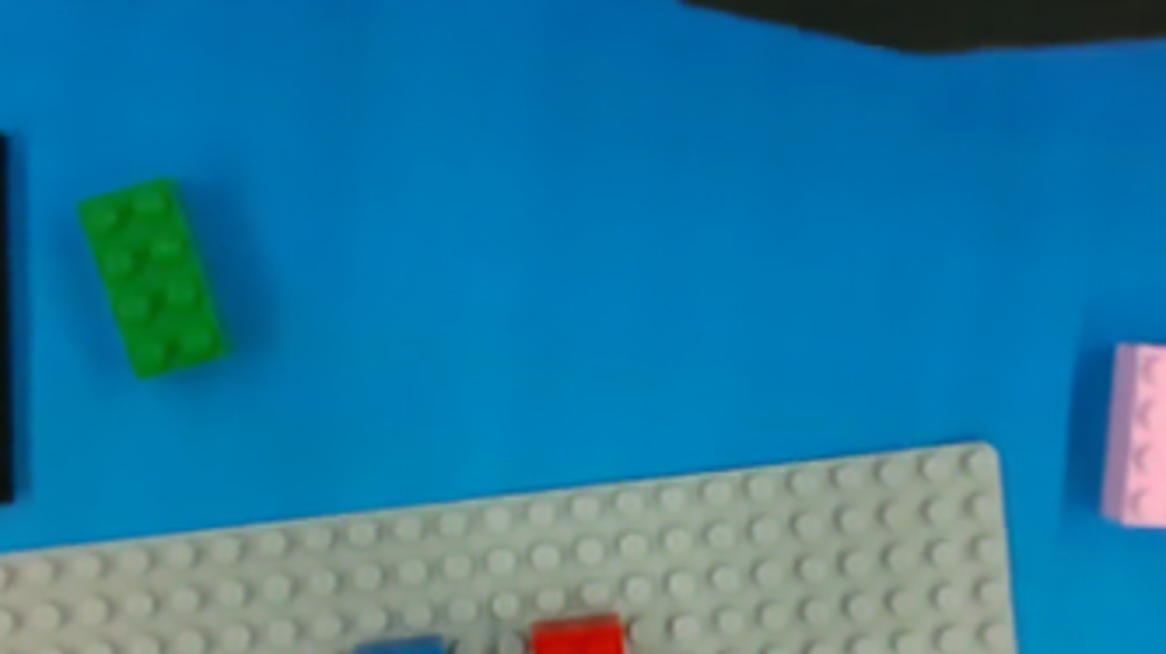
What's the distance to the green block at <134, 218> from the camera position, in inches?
Approx. 10.6 inches.
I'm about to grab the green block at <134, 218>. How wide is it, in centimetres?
Approx. 1.7 centimetres.
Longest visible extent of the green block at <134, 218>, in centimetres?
Approx. 3.1 centimetres.
